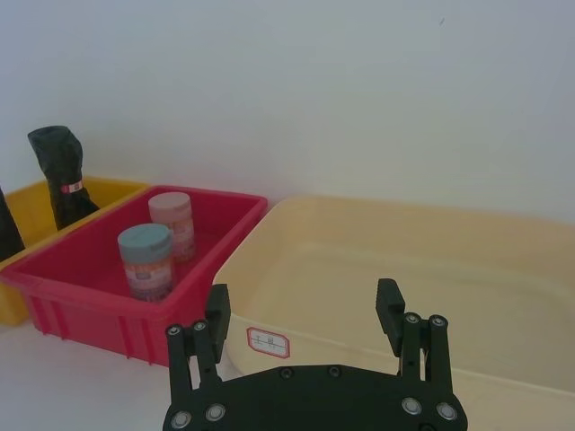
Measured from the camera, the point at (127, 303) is 281 mm away.
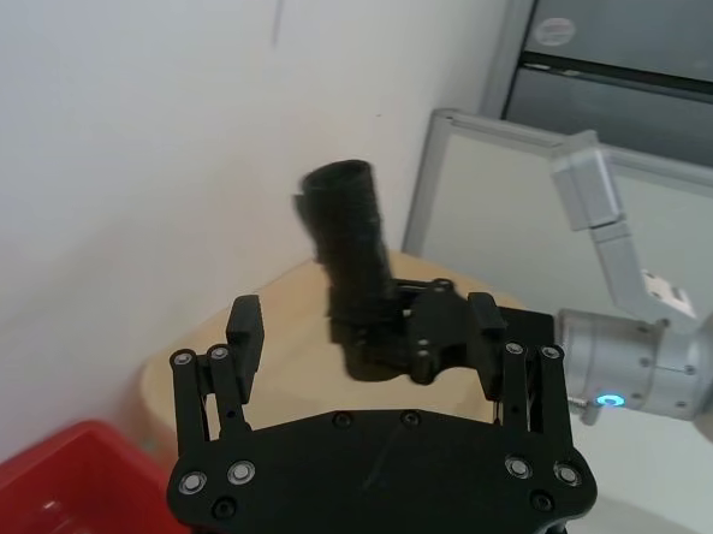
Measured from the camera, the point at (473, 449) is 109 mm away.
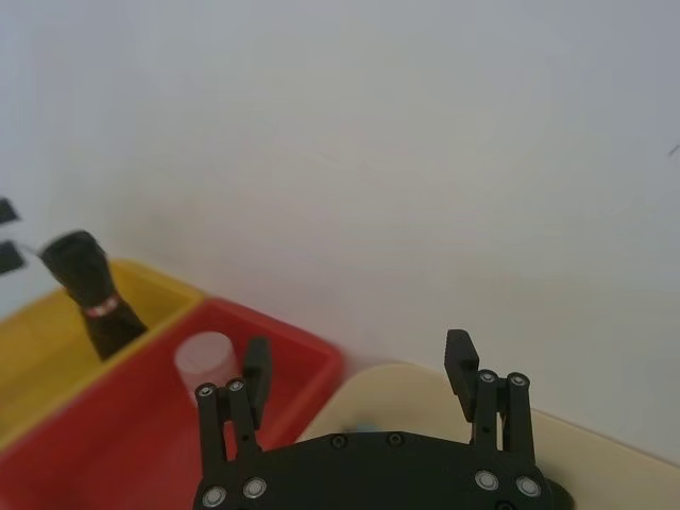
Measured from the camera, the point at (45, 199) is 593 mm away.
